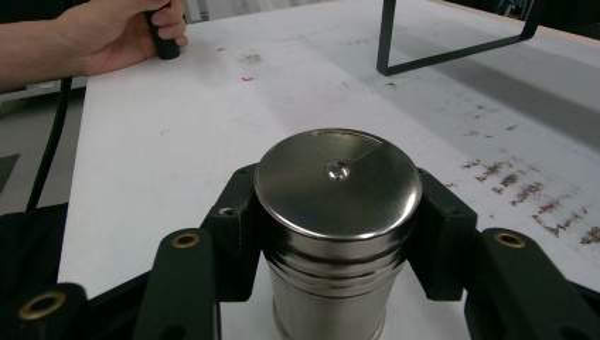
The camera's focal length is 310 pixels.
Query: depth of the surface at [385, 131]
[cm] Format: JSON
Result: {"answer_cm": 22.4}
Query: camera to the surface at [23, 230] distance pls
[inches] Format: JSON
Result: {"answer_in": 13.0}
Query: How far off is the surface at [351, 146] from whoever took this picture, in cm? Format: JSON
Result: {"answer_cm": 8.5}
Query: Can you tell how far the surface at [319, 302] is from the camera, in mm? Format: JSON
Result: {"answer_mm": 74}
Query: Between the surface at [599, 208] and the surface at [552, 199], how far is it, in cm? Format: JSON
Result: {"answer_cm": 2.0}
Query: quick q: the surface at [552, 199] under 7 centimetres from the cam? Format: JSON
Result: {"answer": false}
